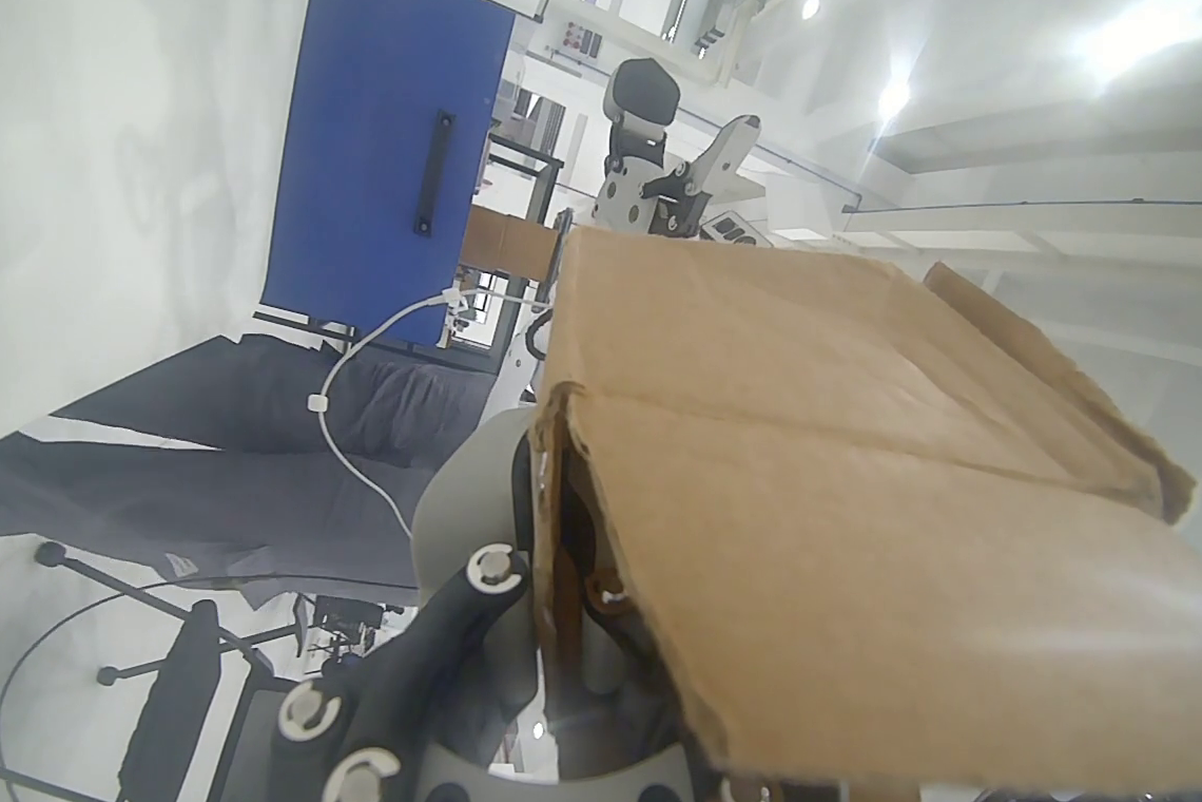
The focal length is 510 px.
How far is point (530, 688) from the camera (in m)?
0.094
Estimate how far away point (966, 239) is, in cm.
452.0
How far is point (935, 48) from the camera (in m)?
4.245
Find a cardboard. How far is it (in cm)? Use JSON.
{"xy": [498, 241], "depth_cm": 75.6}
